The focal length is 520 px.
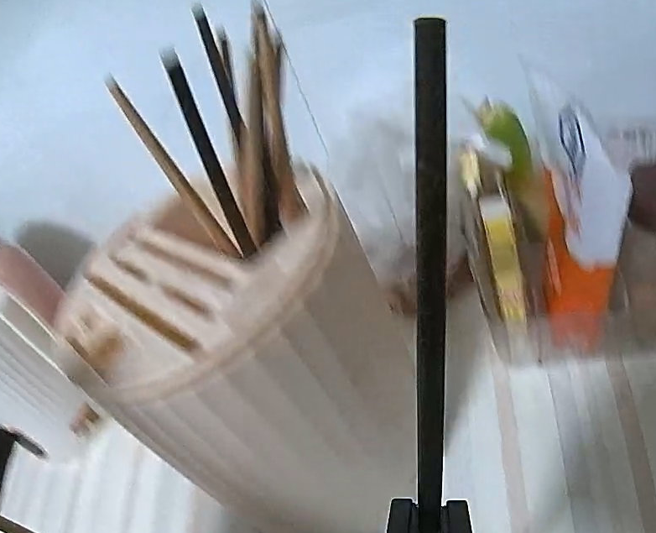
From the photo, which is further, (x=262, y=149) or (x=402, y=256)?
(x=402, y=256)

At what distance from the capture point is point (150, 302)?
0.211m

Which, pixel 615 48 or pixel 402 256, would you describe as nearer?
pixel 615 48

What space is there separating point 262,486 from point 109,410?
0.273 ft

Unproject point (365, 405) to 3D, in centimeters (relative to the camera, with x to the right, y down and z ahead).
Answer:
(1.7, 6.4, 23.4)

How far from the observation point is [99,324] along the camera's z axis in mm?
217

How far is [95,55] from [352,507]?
38.0cm

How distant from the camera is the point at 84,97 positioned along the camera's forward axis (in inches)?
15.28

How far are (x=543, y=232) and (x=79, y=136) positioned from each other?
0.385 meters

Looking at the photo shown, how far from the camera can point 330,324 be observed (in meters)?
0.205

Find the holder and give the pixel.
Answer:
(239, 350)

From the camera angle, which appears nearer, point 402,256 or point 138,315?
point 138,315

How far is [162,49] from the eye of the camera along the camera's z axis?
361 mm

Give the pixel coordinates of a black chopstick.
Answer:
(429, 266)

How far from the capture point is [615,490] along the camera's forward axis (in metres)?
0.260

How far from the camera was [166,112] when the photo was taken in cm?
40.0

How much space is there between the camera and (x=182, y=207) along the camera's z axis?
267 mm

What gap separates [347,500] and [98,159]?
0.360 meters

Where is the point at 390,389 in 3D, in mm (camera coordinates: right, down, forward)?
(31, 61, 250)
